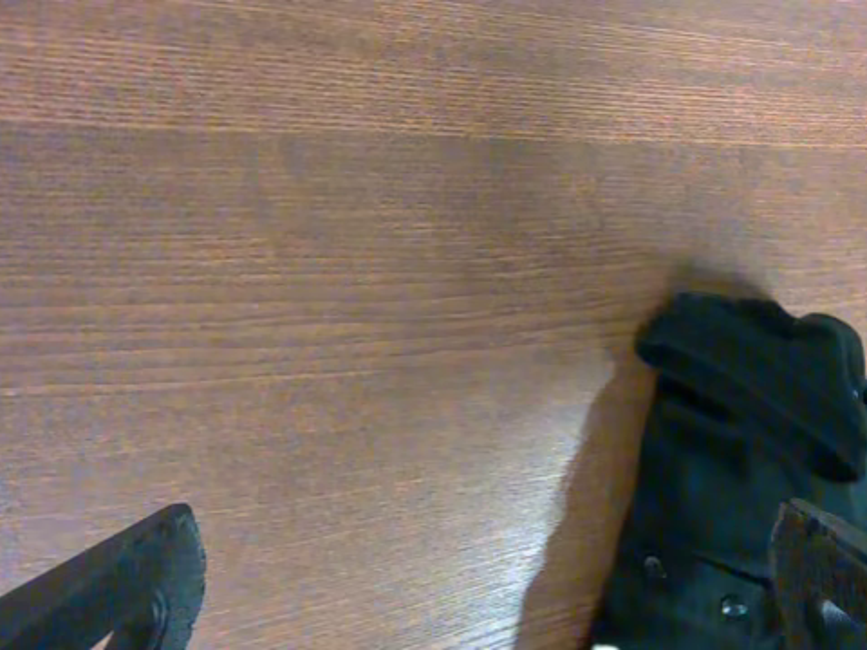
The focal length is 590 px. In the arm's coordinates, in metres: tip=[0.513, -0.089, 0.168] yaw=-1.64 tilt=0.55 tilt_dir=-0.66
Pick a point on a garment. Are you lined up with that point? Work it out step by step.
Garment: at (768, 423)
Where the gripper would land: (361, 397)
Gap right in the picture ≈ 0.178 m
Gap up in the picture ≈ -0.011 m
Picture right, in the arm's axes = (cos(yaw), sin(yaw)) = (cos(-1.64), sin(-1.64)) = (-0.069, -0.998)
Picture up, in the arm's axes = (-sin(yaw), cos(yaw)) = (0.998, -0.069)
Move = gap right * picture right + gap up * picture up = 0.178 * (-0.069, -0.998) + (-0.011) * (0.998, -0.069) = (-0.023, -0.177) m
Target = tip + move = (0.513, -0.089) + (-0.023, -0.177) = (0.490, -0.266) m
Distance to move = sqrt((-0.023)^2 + (-0.177)^2) = 0.178 m
Lined up (within 0.02 m)? 0.178 >= 0.02, so no
